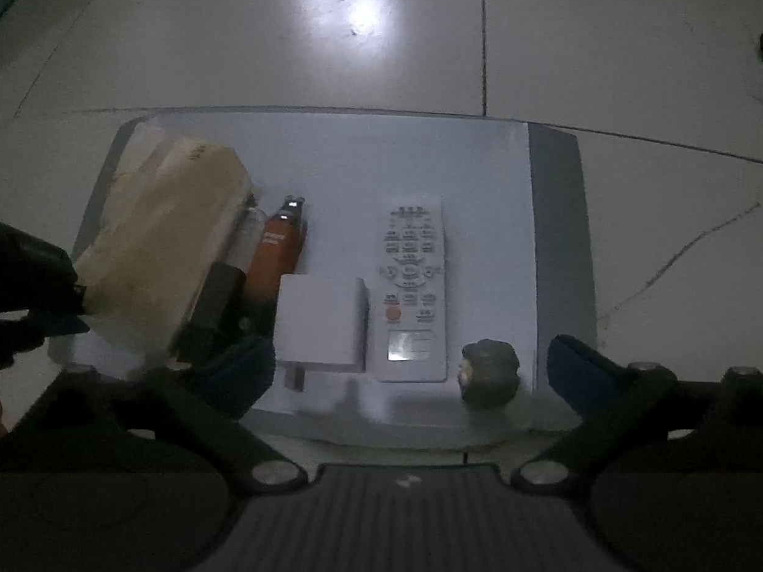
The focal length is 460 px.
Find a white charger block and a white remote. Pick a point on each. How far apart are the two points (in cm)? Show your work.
White charger block: pixel (320, 319), depth ~ 29.0 cm
White remote: pixel (409, 295), depth ~ 30.7 cm
Gap in the image plane ~ 5.9 cm
Depth gap = 30.7 - 29.0 = 1.7 cm
Straight-line distance = sqrt(gap in the image plane**2 + depth gap**2) = sqrt(5.9**2 + 1.7**2) = 6.1 cm
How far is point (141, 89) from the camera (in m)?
0.435
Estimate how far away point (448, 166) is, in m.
0.368
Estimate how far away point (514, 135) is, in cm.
37.9
